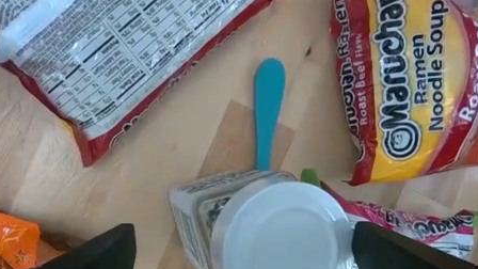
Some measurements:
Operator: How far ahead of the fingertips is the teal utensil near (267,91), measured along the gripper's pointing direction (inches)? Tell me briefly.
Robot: 4.8 in or so.
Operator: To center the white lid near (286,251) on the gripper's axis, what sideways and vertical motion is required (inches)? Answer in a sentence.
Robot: 0.4 in to the right and 0.1 in down should do it.
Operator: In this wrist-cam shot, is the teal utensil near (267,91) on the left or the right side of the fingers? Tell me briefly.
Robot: Right, judging by the image.
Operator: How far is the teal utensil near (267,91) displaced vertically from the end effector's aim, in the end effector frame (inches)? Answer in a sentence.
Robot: Go 1.3 in up.
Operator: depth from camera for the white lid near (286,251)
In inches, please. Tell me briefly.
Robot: Depth: 4.1 in.
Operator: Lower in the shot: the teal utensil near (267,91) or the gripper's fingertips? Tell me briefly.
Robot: In the shot, the gripper's fingertips appear lower than the teal utensil near (267,91).
